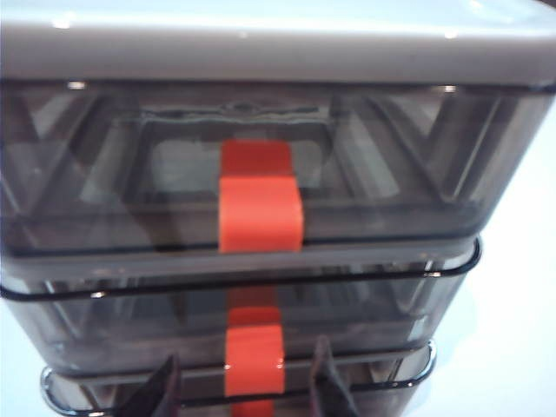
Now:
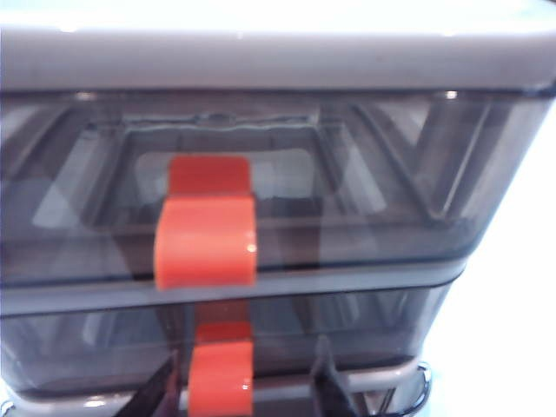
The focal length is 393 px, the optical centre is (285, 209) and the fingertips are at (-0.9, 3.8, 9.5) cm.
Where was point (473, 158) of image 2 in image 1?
[483, 146]
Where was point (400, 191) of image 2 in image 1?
[414, 177]
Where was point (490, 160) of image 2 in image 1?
[498, 148]
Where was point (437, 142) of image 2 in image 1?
[449, 132]
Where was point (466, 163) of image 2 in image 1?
[477, 151]
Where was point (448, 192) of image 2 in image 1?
[459, 178]
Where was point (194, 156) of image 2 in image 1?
[238, 138]
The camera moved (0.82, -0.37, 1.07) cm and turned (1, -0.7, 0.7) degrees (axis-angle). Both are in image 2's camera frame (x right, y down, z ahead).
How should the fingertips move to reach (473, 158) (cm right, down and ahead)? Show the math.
In image 1: (483, 146)
Lens distortion: small, but there's too little parallax to triangulate reliably
Depth ~ 8.5 cm
Right of the camera = (x - centre x) * depth / focal length = (473 - 285) * 8.5 / 393 = 4.1 cm
Down from the camera = (y - centre y) * depth / focal length = (158 - 209) * 8.5 / 393 = -1.1 cm
From the fingertips = (right, down, depth) - fingertips = (4.1, -1.1, 8.5) - (-0.9, 3.8, 9.5) = (5.0, -4.9, -1.0) cm
Would the fingertips close on that exact spot? no
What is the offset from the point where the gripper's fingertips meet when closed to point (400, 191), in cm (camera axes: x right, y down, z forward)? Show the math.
In image 1: (414, 177)
Lens distortion: small
With the camera's turn undone = (414, 177) rotated by (-1, 0.7, -0.7) degrees = (419, 182)
Parallax in x = 419 - 400 = 19 px
Pixels from centre = 419 - 285 = 134 px
Depth = (focal length * move right - pixels from centre * move ahead) / parallax = (393 * 0.82 - 134 * 1.07) / 19 = (322.26 - 143.38) / 19 = 178.88 / 19 = 9.4 cm
Right of the camera = (x - centre x) * depth / focal length = (400 - 285) * 9.4 / 393 = 2.8 cm
Down from the camera = (y - centre y) * depth / focal length = (191 - 209) * 9.4 / 393 = -0.4 cm
From the fingertips = (right, down, depth) - fingertips = (2.8, -0.4, 9.4) - (-0.9, 3.8, 9.5) = (3.7, -4.2, -0.1) cm
Would the fingertips close on that exact spot? no
